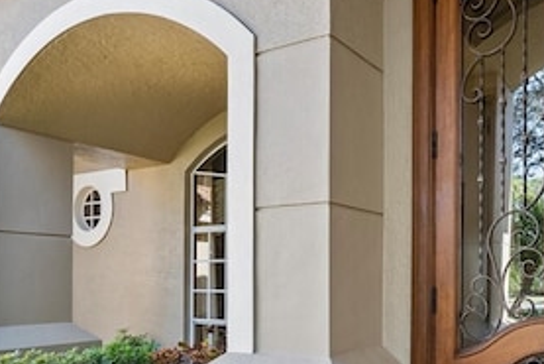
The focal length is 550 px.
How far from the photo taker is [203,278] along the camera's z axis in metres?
6.63

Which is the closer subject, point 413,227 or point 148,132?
point 413,227

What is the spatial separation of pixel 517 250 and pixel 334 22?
1537mm

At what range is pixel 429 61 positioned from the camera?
3228 mm

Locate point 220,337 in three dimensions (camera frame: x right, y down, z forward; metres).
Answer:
(-0.57, 1.80, 6.31)

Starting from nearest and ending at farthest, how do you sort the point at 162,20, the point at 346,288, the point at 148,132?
the point at 346,288, the point at 162,20, the point at 148,132

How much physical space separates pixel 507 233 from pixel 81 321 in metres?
6.10

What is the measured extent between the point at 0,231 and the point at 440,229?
3.66 m

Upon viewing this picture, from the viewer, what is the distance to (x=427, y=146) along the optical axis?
10.4 feet

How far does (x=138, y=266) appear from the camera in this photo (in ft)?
22.9

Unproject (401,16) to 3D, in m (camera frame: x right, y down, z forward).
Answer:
(0.79, -0.97, 3.41)

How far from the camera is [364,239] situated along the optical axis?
10.1 ft

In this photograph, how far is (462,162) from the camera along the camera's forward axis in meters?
3.05

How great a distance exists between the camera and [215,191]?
265 inches

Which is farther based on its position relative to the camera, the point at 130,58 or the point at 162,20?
the point at 130,58

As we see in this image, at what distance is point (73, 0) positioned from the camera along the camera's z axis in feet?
14.5

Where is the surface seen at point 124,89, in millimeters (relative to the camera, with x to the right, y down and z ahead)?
(-1225, -751, 5178)

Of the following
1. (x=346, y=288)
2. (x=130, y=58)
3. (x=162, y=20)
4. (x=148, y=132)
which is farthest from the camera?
(x=148, y=132)

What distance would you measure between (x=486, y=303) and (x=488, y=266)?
21 cm

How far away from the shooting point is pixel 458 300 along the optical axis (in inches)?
116

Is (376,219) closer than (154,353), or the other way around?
(376,219)

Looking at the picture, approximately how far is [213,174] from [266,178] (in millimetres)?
3738

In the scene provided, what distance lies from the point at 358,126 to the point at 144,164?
422 cm
